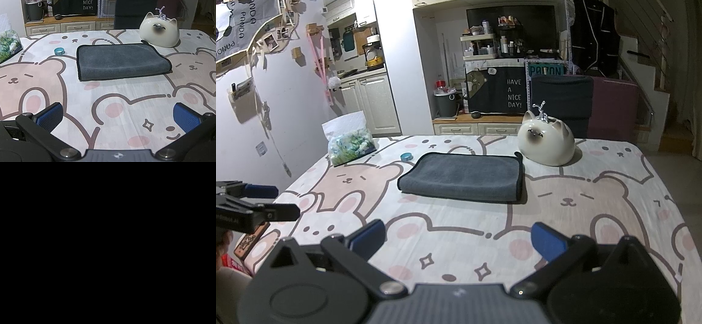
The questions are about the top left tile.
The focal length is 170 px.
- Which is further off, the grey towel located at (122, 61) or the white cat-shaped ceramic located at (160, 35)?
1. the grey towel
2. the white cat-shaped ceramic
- 2
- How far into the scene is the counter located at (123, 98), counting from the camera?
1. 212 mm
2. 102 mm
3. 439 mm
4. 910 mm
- 3
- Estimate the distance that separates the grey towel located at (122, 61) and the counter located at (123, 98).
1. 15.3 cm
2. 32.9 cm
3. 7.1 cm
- 1
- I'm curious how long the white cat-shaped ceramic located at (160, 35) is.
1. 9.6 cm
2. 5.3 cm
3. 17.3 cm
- 3
